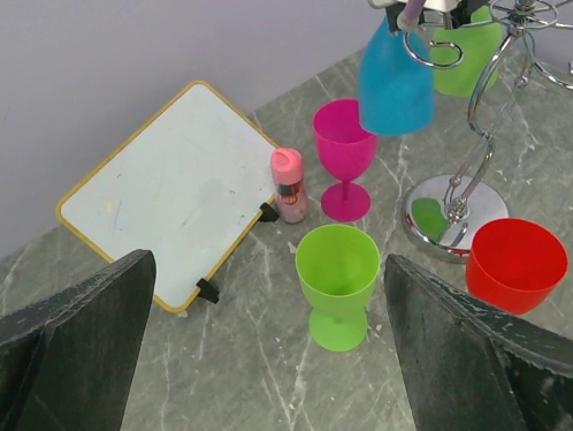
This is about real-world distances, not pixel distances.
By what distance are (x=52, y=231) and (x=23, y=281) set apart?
93mm

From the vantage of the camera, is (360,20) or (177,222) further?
(360,20)

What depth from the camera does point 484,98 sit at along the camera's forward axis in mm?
795

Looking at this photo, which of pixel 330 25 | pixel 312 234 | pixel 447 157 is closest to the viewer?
pixel 312 234

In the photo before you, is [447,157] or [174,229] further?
[447,157]

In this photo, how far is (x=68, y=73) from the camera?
0.585 meters

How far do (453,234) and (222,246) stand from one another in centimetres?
31.7

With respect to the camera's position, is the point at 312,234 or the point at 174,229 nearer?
the point at 312,234

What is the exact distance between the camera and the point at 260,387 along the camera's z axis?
0.545 m

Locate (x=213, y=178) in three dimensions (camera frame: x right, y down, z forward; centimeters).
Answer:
(-10.6, -5.4, 65.3)

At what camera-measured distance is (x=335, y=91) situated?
84.9cm

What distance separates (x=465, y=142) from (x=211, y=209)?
1.401 feet

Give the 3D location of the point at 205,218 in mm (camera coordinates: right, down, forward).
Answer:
(-114, 4, 632)

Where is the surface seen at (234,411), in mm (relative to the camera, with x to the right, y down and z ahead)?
(-62, 231, 531)

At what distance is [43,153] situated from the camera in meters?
0.634

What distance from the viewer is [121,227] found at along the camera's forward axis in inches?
22.91

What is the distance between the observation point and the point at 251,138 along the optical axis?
69.7 cm

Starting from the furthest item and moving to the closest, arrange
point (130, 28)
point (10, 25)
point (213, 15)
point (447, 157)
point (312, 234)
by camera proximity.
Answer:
1. point (447, 157)
2. point (213, 15)
3. point (130, 28)
4. point (10, 25)
5. point (312, 234)

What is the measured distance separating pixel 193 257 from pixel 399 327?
0.501 metres

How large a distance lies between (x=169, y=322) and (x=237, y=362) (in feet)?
0.368

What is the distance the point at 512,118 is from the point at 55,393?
0.824m

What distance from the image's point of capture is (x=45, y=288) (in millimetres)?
656

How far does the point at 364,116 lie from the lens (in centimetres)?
48.4
